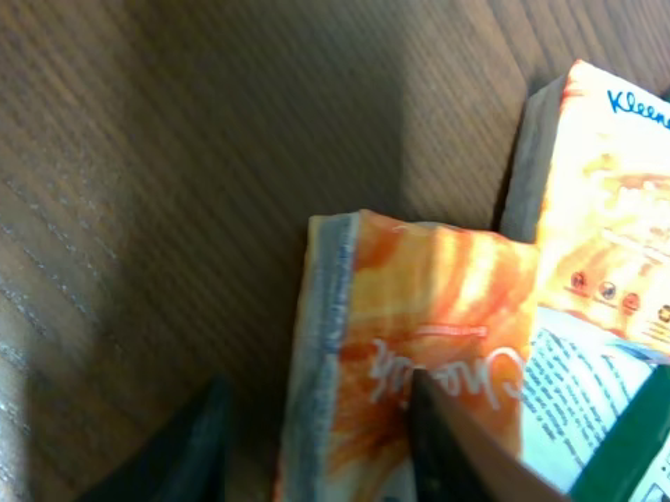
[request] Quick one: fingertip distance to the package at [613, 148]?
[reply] 106 millimetres
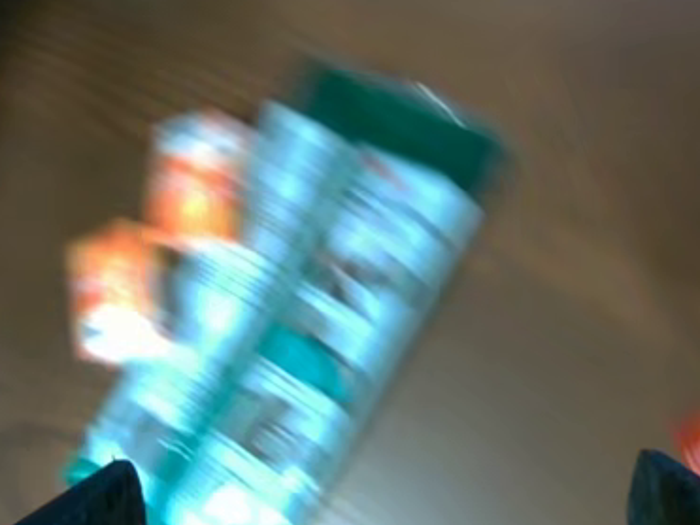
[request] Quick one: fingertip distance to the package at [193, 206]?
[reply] 284 millimetres
